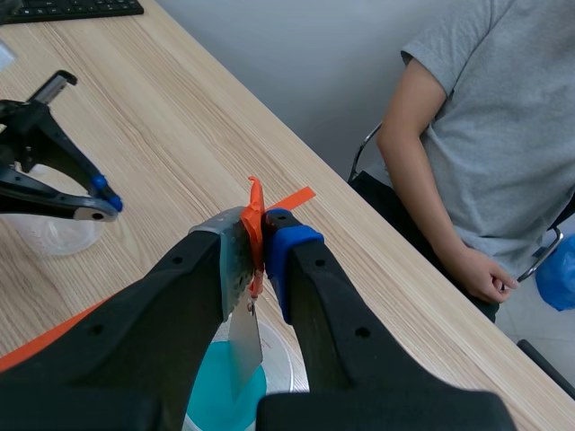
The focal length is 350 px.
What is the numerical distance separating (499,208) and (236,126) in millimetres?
536

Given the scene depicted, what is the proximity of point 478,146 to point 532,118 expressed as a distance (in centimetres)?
10.3

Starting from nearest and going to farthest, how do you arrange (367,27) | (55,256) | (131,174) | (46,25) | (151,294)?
(151,294)
(55,256)
(131,174)
(46,25)
(367,27)

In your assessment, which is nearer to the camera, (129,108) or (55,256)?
(55,256)

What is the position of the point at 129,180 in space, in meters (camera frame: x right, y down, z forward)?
(-0.207, -0.042, 0.444)

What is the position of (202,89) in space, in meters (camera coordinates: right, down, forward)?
(-0.152, -0.209, 0.588)

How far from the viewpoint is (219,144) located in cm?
52.7

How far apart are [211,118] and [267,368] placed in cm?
39.0

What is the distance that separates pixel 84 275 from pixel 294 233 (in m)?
0.343

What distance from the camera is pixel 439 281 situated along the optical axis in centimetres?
49.3

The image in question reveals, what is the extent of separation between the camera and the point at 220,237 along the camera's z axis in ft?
0.330

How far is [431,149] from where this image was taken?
0.729 meters

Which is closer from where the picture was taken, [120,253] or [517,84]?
[120,253]

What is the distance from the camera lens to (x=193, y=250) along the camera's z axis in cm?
9.2

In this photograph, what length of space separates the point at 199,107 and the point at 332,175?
23.9 cm

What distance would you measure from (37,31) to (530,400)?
0.878 m

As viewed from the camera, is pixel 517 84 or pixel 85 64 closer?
pixel 85 64

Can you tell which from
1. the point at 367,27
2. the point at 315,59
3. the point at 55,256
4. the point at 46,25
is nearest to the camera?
the point at 55,256

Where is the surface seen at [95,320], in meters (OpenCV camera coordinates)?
(-0.037, 0.020, 0.065)

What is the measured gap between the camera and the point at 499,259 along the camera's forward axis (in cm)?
72.5

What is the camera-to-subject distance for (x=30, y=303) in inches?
13.10

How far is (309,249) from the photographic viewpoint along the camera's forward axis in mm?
96

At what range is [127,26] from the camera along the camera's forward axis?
2.057ft
